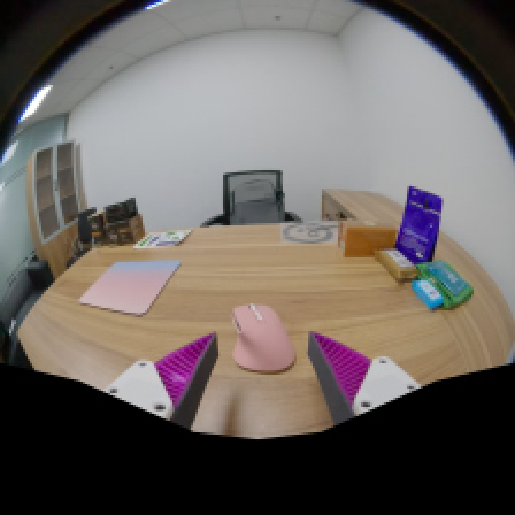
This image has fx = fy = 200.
Quick one: is the pink mouse seen at 263,343 under 30 millimetres wide? Write 1 for yes and 0 for no.
Answer: 0
What's the distance from my viewpoint to the pink mouse seen at 263,343 in mm?
Answer: 236 millimetres
